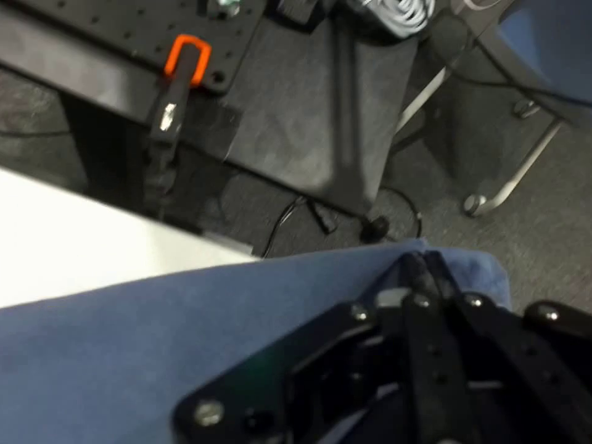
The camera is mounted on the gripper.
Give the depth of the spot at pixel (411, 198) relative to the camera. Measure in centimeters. I'd say 122.7 centimeters.
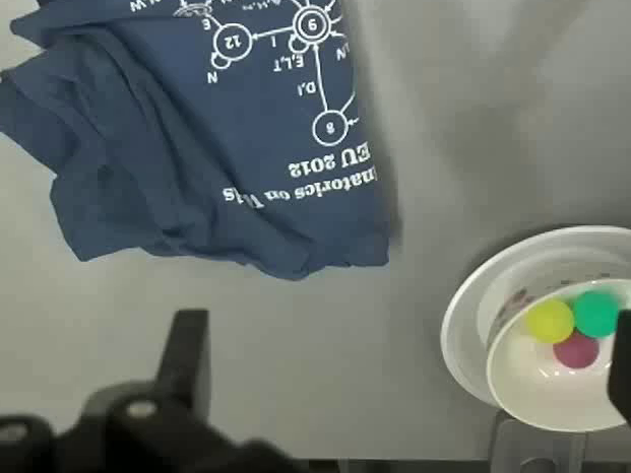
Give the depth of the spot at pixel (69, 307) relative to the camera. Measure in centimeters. I'd say 70.2 centimeters.
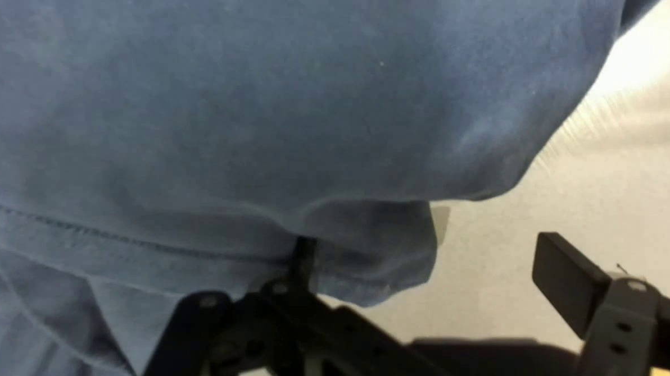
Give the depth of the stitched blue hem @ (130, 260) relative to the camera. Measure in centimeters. I'd say 13.3 centimeters.
